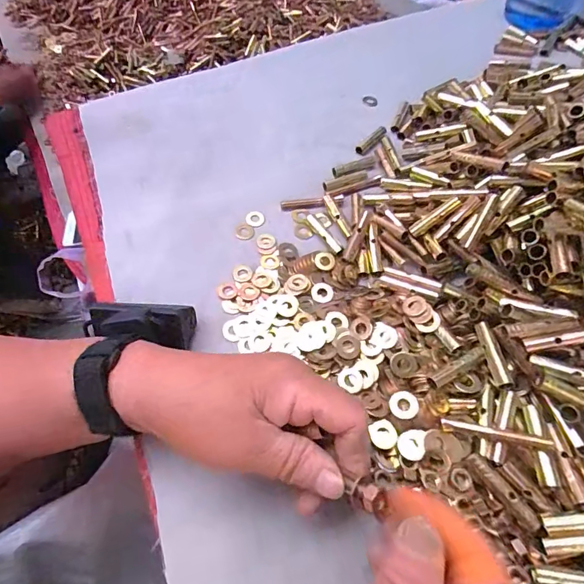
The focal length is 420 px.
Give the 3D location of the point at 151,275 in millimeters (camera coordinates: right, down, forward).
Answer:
(-115, -14, 330)

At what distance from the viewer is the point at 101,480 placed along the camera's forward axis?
1.057ft

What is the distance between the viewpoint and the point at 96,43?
2.668 feet

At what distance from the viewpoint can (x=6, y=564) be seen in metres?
0.299

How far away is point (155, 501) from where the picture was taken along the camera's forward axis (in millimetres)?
261

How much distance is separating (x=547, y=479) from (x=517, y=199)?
0.629 ft

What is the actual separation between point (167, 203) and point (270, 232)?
9.7cm

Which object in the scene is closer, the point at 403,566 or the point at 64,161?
the point at 403,566

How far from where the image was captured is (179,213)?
35.7cm

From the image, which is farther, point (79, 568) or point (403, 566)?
point (79, 568)

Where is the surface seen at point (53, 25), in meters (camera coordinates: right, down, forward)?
(-0.539, -0.602, 0.853)

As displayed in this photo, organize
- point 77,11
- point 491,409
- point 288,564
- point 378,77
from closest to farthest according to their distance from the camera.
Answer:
point 288,564 < point 491,409 < point 378,77 < point 77,11

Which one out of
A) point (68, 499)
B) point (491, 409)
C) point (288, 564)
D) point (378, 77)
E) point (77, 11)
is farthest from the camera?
point (77, 11)

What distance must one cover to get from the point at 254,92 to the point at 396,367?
1.054 ft

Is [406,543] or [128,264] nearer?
[406,543]

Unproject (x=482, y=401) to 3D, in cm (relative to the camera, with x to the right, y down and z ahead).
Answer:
(11.7, 6.7, 27.7)

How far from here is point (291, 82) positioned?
1.456 ft

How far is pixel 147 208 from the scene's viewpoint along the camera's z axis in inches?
14.19

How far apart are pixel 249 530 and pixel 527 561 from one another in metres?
0.150

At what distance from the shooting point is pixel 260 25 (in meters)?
0.745

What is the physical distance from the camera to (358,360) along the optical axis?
0.972 feet

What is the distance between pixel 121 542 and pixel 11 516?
9.6 cm

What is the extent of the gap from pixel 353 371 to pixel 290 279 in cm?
8.8
